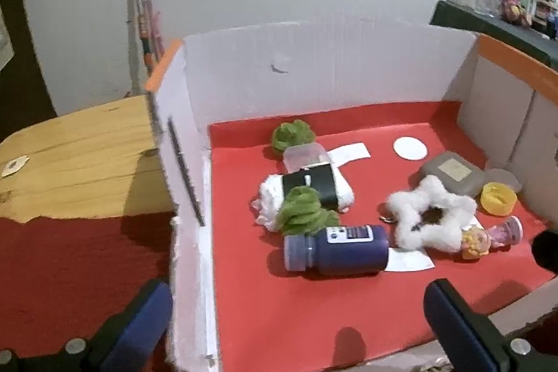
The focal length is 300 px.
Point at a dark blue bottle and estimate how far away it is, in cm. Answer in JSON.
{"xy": [336, 249], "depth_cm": 16.3}
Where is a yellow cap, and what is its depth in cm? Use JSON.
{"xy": [497, 197], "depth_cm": 21.2}
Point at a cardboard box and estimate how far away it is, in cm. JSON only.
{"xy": [217, 87], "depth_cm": 23.4}
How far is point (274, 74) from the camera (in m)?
0.241
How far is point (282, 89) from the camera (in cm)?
25.0
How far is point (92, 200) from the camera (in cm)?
23.5
